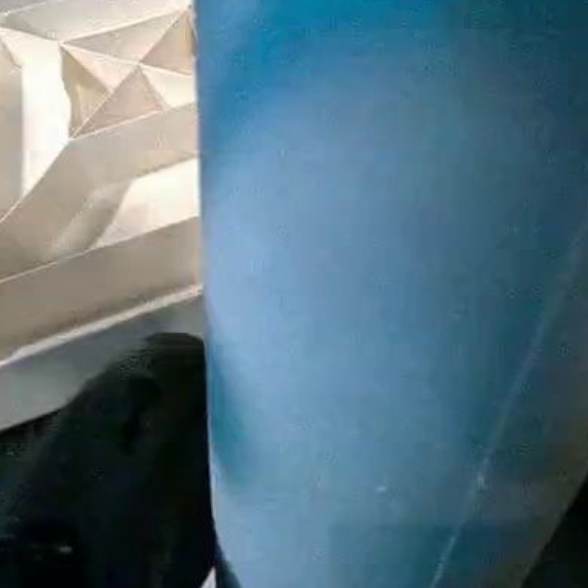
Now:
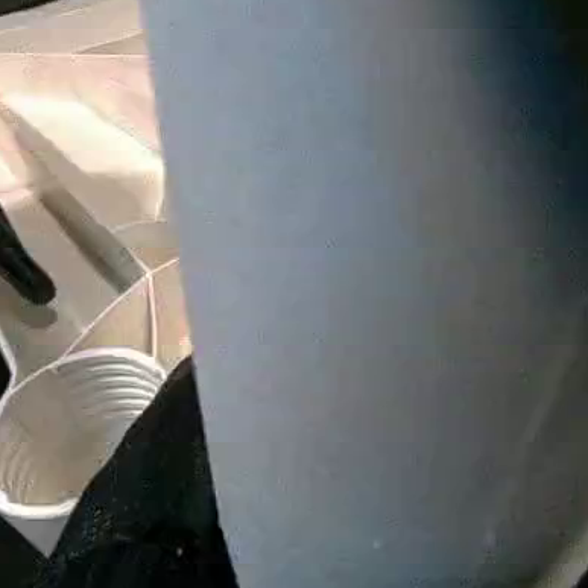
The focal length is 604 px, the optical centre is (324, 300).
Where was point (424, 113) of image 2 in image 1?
out of view
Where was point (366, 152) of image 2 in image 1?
out of view
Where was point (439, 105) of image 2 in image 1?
out of view
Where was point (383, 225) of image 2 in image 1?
out of view
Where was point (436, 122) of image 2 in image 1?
out of view
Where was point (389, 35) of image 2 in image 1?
out of view
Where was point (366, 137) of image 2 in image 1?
out of view
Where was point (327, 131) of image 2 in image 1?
out of view
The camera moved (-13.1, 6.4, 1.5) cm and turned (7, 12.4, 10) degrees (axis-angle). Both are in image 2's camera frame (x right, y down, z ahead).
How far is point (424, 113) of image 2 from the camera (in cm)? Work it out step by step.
In image 1: out of view, so can't triangulate
Depth by eye ~ 4.0 cm
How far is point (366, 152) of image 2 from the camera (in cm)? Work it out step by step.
In image 1: out of view, so can't triangulate
Depth by eye ~ 4.2 cm
